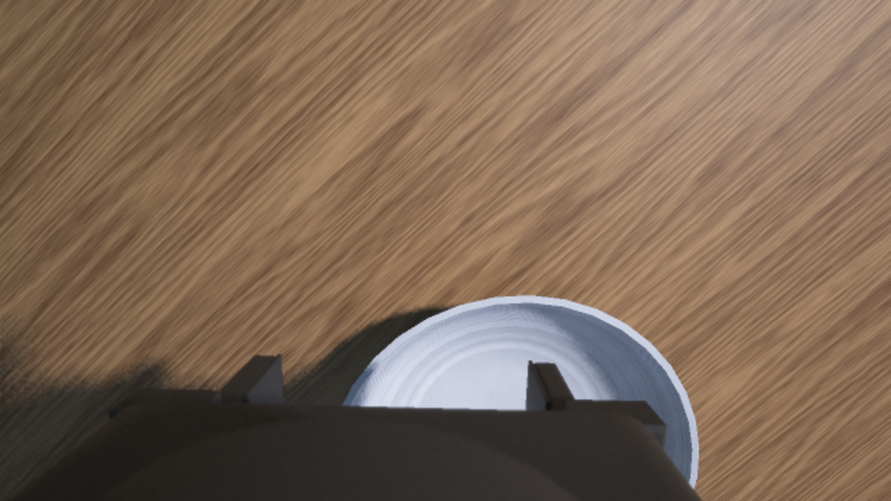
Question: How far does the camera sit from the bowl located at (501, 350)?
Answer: About 24 centimetres from the camera.

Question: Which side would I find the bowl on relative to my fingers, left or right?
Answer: For the bowl, it's right.

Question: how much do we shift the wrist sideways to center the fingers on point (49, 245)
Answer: Something like 17 centimetres to the left.

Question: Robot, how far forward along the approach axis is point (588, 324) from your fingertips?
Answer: It's 8 centimetres.

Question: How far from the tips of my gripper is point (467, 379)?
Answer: The fingertips are 11 centimetres from point (467, 379).

